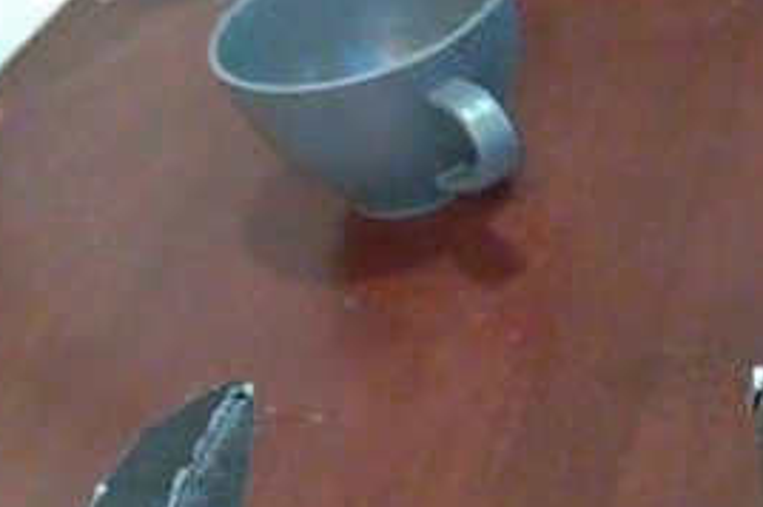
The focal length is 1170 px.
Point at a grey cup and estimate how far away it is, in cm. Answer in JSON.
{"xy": [411, 109], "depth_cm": 32.0}
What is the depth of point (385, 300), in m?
0.341
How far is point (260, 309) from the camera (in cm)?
35.6
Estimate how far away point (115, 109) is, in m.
0.492
